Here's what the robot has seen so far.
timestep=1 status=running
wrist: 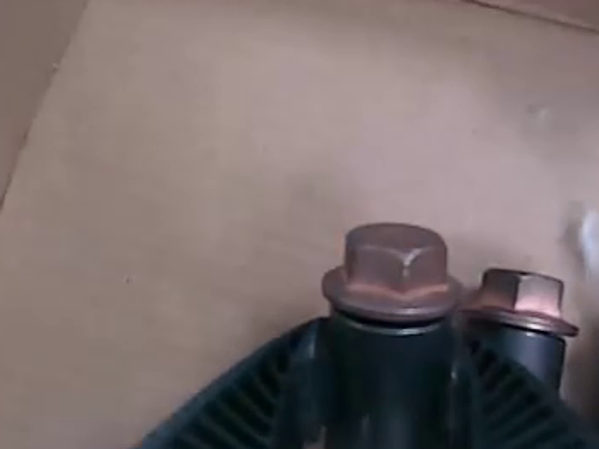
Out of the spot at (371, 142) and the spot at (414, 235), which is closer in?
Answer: The spot at (414, 235) is nearer the lens.
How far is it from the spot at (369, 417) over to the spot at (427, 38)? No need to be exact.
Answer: Roughly 86 mm in a straight line.
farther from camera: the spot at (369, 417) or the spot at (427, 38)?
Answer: The spot at (427, 38), it's more distant.
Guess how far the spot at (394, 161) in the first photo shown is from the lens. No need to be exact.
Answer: It's about 162 mm away.
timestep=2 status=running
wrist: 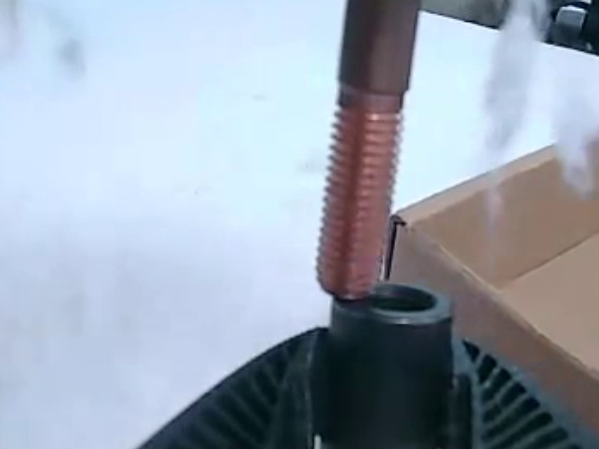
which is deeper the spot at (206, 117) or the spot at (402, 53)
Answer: I think the spot at (206, 117).
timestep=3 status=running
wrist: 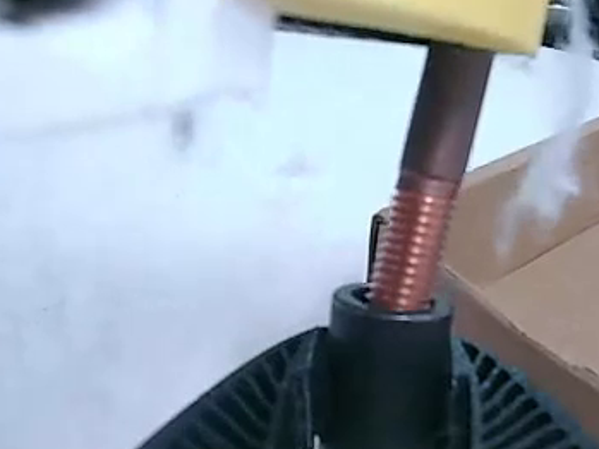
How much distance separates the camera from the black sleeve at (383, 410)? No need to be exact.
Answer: I'd say 120 mm.
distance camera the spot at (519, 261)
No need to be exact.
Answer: Somewhere near 261 mm.
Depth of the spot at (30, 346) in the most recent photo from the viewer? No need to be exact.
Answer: I'd estimate 234 mm.
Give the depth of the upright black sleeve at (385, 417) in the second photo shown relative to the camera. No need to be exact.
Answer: Around 120 mm.
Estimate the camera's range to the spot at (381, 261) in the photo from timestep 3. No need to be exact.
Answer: Close to 121 mm.
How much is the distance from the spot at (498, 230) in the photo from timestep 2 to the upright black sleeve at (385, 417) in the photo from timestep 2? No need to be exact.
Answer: I get 129 mm.
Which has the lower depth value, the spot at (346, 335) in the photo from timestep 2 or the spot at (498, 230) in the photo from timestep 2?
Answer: the spot at (346, 335) in the photo from timestep 2
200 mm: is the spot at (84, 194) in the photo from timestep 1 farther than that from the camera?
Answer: no
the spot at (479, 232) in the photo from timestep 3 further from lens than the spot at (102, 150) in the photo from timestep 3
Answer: no
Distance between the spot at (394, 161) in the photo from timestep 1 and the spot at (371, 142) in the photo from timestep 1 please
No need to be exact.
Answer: I get 6 mm.
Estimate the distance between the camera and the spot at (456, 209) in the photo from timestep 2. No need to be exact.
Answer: The depth is 218 mm.
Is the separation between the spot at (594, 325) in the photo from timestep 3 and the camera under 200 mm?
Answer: no
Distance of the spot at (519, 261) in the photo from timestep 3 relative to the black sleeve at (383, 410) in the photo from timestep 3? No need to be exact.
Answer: 155 mm or so.
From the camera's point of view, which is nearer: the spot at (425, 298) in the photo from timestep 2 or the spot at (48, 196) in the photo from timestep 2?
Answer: The spot at (425, 298) in the photo from timestep 2, it seems.
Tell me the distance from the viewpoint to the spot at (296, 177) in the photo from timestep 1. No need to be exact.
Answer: 165 mm from the camera.
